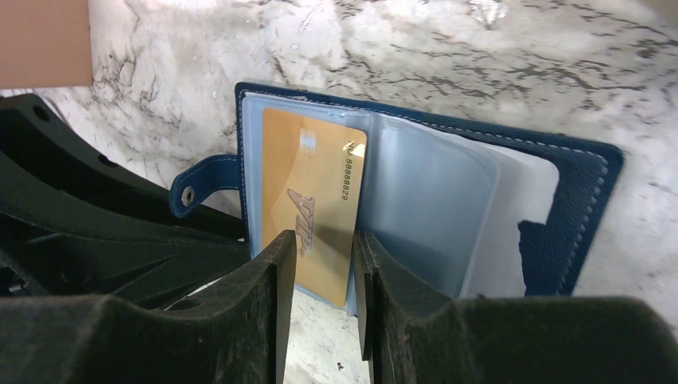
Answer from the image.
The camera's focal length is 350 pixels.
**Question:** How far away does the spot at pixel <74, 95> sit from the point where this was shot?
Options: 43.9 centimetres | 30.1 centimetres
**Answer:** 30.1 centimetres

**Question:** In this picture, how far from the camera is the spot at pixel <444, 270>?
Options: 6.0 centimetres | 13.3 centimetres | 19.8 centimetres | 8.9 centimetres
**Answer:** 13.3 centimetres

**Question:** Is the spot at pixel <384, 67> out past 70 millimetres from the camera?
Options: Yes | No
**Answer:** Yes

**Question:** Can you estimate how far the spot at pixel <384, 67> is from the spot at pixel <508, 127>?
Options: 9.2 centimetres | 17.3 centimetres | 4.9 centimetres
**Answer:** 4.9 centimetres

